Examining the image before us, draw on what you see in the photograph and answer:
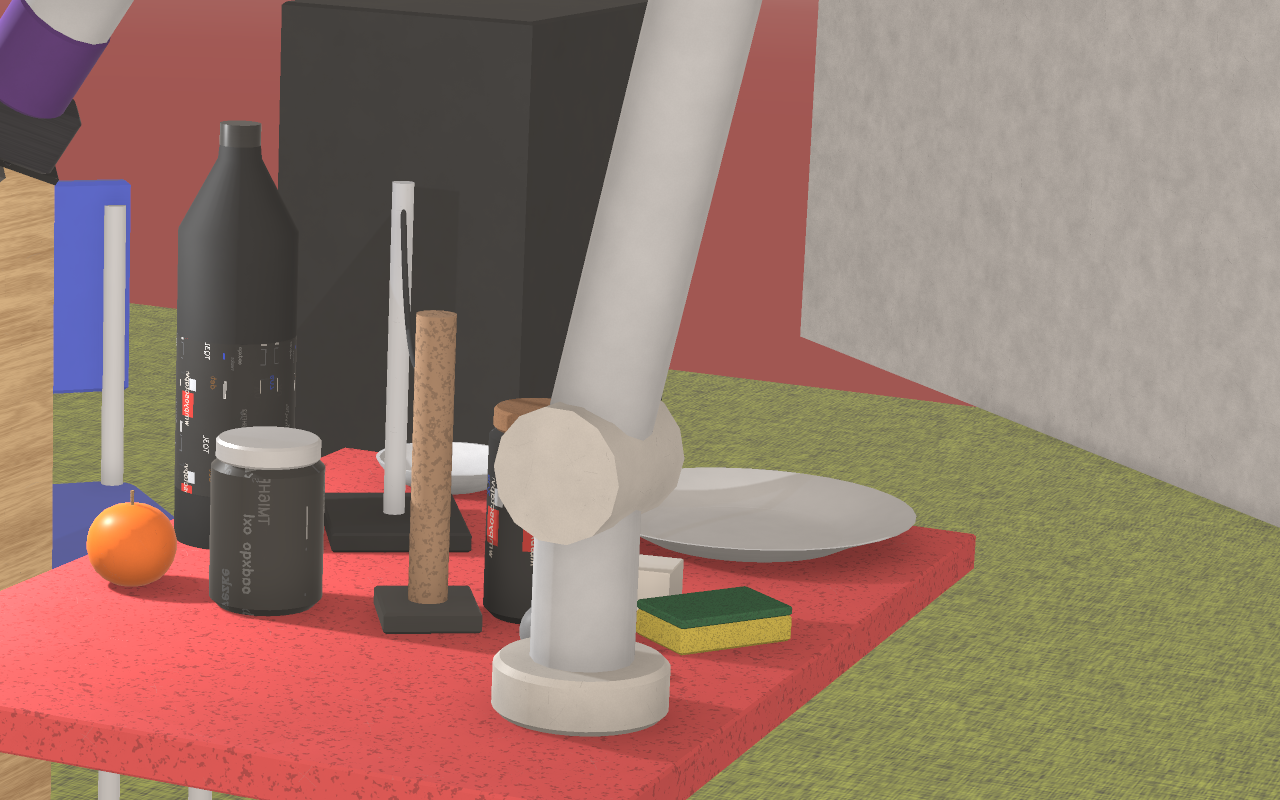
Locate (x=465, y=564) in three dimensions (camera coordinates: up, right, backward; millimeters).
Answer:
(-121, -128, -2355)

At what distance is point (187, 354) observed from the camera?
2.345 meters

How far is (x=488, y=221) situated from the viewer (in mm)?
3813

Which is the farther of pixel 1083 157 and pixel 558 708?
pixel 1083 157

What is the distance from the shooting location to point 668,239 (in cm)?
191.4

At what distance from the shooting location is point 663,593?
7.364 ft

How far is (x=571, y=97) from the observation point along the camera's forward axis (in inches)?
152.76

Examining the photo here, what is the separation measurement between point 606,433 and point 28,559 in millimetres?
1030

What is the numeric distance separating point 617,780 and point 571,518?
16.5cm

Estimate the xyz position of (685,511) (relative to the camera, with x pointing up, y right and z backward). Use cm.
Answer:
(-8.8, 3.6, -252.5)

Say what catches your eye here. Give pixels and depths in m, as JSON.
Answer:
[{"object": "jar", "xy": [266, 521], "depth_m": 2.178}, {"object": "plate", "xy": [771, 515], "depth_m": 2.525}]

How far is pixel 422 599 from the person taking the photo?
219.1 cm

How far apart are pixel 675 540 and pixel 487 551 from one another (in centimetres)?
25.9

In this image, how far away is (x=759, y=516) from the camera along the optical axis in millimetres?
2520

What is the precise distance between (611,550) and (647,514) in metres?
0.533

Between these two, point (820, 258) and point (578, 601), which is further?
point (820, 258)

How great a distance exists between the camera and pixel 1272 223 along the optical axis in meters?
6.060

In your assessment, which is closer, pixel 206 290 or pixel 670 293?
pixel 670 293
